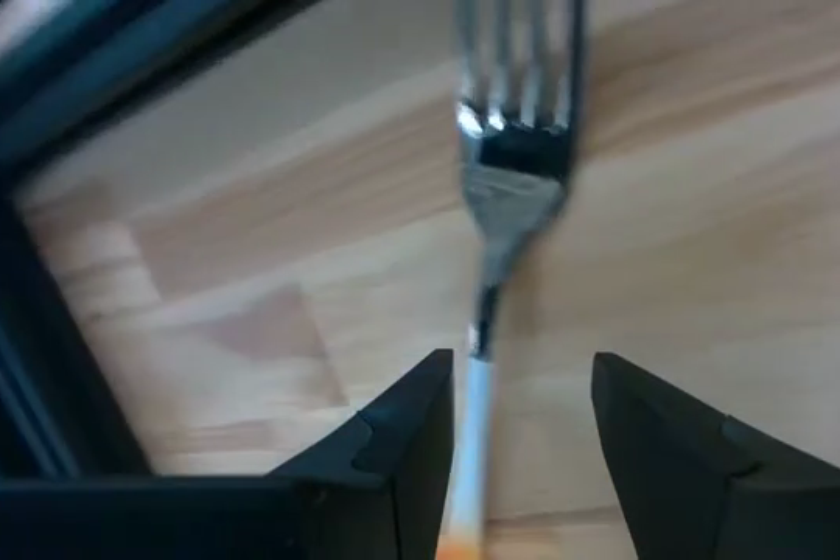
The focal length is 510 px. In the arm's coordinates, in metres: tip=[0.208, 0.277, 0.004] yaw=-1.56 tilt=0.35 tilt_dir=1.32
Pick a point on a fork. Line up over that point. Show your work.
Fork: at (511, 148)
Where the gripper would land: (537, 352)
Gap right in the image ≈ -0.006 m
Gap up in the image ≈ 0.047 m
Image right, in the arm's axes = (cos(yaw), sin(yaw)) = (cos(-1.56), sin(-1.56)) = (0.011, -1.000)
Image up, in the arm's axes = (-sin(yaw), cos(yaw)) = (1.000, 0.011)
Move = gap right × image right + gap up × image up = -0.006 × (0.011, -1.000) + 0.047 × (1.000, 0.011) = (0.047, 0.007) m
Goal = tip + move = (0.208, 0.277) + (0.047, 0.007) = (0.255, 0.284) m
Length of the move = √(0.047² + 0.007²) = 0.048 m
Lined up before the move (within 0.02 m)? 0.048 ≥ 0.02, so no
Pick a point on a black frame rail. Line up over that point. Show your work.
Black frame rail: at (41, 358)
Where the gripper would land: (537, 352)
Gap right in the image ≈ -0.167 m
Gap up in the image ≈ -0.020 m
Image right, in the arm's axes = (cos(yaw), sin(yaw)) = (cos(-1.56), sin(-1.56)) = (0.011, -1.000)
Image up, in the arm's axes = (-sin(yaw), cos(yaw)) = (1.000, 0.011)
Move = gap right × image right + gap up × image up = -0.167 × (0.011, -1.000) + (-0.020) × (1.000, 0.011) = (-0.022, 0.167) m
Goal = tip + move = (0.208, 0.277) + (-0.022, 0.167) = (0.186, 0.444) m
Length of the move = √((-0.022)² + 0.167²) = 0.168 m
Lined up before the move (within 0.02 m)? 0.168 ≥ 0.02, so no
